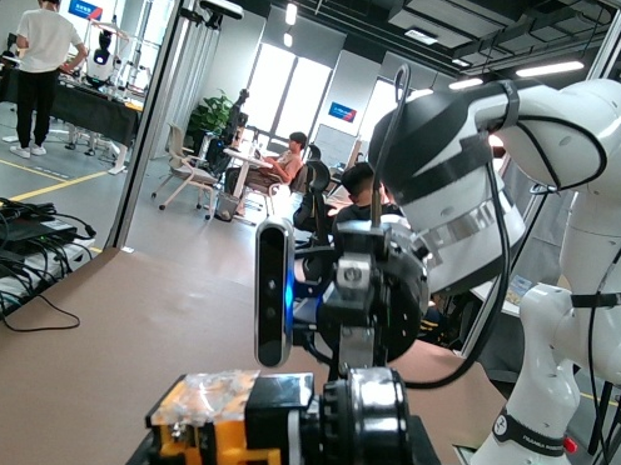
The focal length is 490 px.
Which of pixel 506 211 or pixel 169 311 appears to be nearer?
pixel 506 211

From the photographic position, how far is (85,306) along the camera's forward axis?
110.4 cm

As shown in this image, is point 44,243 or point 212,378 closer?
point 212,378

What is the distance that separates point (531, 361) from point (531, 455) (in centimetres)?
17.4

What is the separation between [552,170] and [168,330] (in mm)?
892

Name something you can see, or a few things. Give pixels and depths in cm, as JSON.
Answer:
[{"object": "switch", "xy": [247, 450], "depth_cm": 12.2}]

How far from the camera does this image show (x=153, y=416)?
127 millimetres

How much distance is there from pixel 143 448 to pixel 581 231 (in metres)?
0.78

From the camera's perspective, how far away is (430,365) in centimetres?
149.3

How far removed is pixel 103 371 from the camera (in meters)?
0.89

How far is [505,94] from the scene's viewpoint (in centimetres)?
50.9

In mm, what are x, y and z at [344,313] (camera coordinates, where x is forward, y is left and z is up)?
(332, -24, -56)

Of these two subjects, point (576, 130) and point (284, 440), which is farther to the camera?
point (576, 130)

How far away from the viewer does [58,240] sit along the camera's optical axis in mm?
1340

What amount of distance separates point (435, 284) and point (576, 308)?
19.00 inches

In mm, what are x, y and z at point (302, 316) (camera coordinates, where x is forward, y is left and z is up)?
(353, 6, -62)

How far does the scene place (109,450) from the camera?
705mm

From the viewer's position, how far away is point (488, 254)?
0.44 metres
